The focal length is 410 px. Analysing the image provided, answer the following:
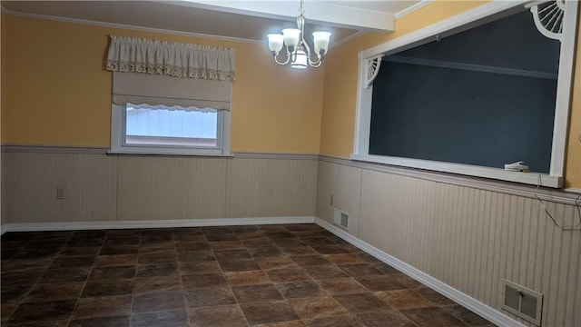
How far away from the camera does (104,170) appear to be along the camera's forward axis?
471cm

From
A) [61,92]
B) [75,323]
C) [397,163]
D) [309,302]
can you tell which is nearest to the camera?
[75,323]

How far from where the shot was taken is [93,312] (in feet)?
8.63

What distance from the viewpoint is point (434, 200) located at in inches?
130

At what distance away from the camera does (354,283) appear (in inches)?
131

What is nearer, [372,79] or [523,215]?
[523,215]

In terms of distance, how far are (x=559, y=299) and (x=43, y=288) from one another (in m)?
3.39

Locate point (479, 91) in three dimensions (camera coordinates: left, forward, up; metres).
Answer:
(-2.75, 5.92, 1.05)

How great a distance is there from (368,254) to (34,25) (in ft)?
14.1

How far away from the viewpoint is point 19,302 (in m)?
2.73

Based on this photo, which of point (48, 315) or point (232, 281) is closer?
point (48, 315)

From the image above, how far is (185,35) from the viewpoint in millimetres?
4852

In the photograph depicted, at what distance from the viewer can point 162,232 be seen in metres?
4.70

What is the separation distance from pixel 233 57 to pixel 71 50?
1.81m

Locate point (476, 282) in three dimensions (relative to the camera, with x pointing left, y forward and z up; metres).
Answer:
(-1.31, 2.88, -0.84)

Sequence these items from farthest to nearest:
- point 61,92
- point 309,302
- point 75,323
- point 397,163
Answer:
point 61,92
point 397,163
point 309,302
point 75,323

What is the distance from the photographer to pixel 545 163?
6.09 meters

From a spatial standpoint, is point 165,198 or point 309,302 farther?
point 165,198

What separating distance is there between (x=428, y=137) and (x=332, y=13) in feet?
8.63

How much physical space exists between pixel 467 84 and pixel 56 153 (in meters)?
5.38

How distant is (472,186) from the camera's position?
2898 mm

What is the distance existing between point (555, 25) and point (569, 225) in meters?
1.17

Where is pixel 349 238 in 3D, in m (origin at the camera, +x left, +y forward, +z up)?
(-0.67, 4.60, -0.84)
